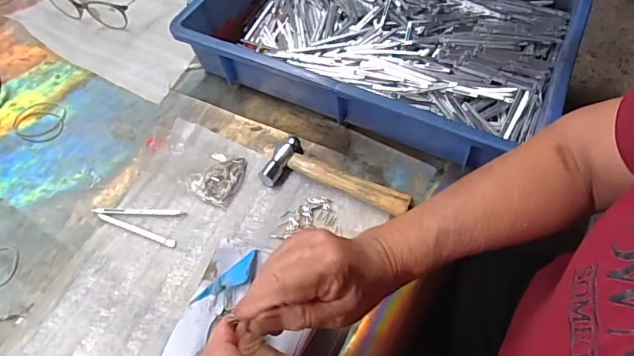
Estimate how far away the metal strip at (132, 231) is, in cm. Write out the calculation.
Endpoints: (96, 215), (176, 246)
Physical size ≈ 8.5 cm
Apparent size = sqrt((176 - 96)^2 + (246 - 215)^2) = 86 px
Focal length ≈ 460 px
Distance from the camera = focal length * physical size / apparent size = 460 * 8.5 / 86 = 45.5 cm
